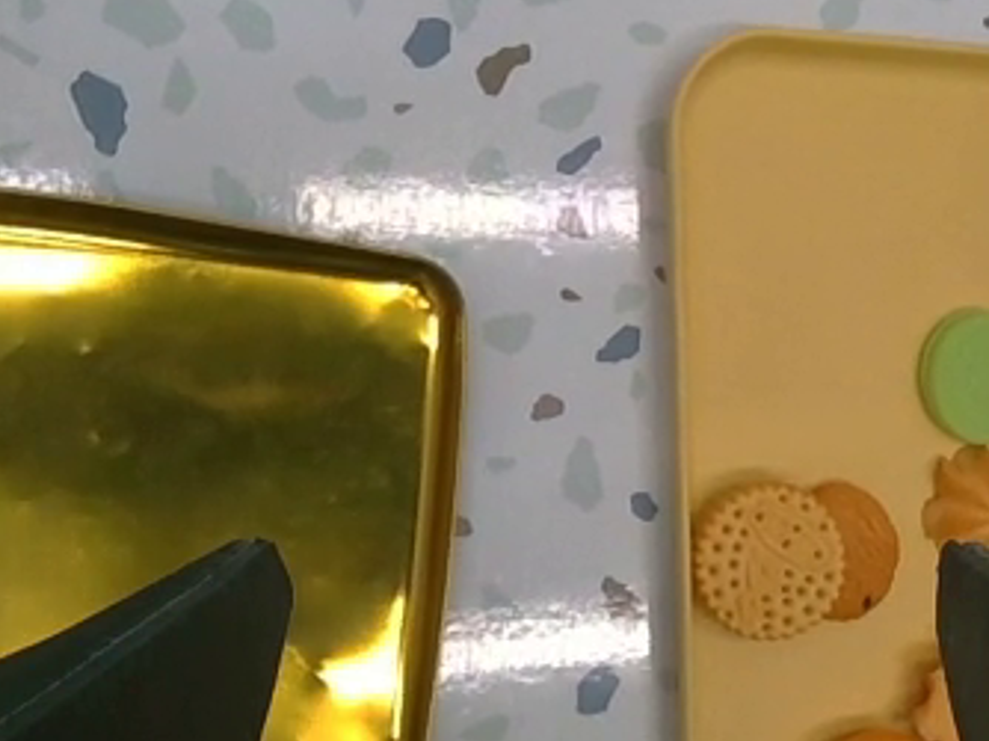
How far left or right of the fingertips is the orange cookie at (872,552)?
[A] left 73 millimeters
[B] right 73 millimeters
[B]
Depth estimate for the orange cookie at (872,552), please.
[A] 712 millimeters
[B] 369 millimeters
[B]
